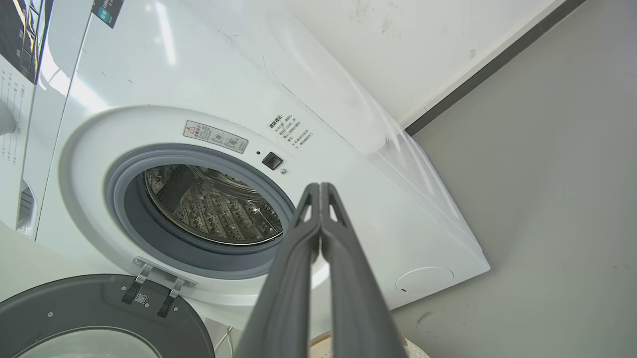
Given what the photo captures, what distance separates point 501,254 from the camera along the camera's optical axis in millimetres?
490

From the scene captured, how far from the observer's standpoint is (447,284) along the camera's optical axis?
1.641 feet

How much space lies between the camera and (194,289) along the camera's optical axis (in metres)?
0.576

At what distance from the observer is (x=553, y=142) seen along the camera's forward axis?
532 mm

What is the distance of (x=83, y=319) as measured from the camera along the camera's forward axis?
424 mm

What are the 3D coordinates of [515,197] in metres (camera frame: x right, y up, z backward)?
(0.444, -0.046, -0.533)

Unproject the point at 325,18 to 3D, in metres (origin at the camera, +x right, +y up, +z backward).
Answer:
(0.025, 0.483, -0.737)

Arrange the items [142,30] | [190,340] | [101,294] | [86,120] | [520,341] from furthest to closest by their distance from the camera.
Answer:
[190,340] → [101,294] → [520,341] → [86,120] → [142,30]

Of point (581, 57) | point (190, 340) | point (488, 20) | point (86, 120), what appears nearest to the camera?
point (86, 120)

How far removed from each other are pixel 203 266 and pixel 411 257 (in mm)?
437

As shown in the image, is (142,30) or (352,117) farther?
(352,117)

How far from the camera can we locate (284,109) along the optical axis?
0.923ft

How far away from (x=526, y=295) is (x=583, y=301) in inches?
3.12

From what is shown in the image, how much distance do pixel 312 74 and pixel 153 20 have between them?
0.224m

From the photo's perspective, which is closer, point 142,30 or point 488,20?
point 142,30

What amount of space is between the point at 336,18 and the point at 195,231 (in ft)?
2.389

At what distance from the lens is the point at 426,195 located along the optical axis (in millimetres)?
445

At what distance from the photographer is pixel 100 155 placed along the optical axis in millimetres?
353

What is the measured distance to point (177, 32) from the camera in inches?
9.34

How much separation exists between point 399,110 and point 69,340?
104.9cm

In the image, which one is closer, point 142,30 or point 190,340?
point 142,30

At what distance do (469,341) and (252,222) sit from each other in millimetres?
654

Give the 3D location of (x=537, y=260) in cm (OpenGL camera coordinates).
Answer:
(41.0, -15.6, -43.6)
